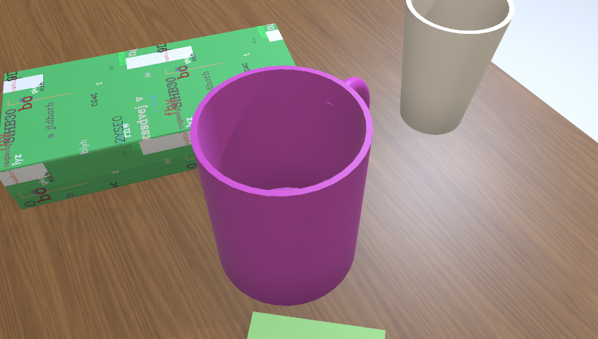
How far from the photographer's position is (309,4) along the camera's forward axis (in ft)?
1.58

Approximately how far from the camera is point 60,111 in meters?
0.34

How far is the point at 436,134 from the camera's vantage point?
37.2 centimetres

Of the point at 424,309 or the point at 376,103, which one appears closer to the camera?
the point at 424,309

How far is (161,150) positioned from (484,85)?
0.25 meters

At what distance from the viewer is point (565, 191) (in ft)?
1.11

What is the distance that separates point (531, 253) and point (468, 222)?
4.0cm

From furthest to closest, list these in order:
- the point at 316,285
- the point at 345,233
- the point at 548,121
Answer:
1. the point at 548,121
2. the point at 316,285
3. the point at 345,233

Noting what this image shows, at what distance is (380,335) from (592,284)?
12.9 centimetres

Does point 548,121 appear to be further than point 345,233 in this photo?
Yes

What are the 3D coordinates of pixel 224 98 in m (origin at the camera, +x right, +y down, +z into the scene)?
(-0.037, -0.036, 0.259)

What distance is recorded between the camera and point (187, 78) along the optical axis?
355 millimetres

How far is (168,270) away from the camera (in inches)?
11.94

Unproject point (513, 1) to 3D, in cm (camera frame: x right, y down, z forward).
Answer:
(75.6, -58.9, 181.1)

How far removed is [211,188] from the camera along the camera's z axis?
8.97 inches

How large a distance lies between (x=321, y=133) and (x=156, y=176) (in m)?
0.12

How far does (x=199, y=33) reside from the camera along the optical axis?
0.45 metres
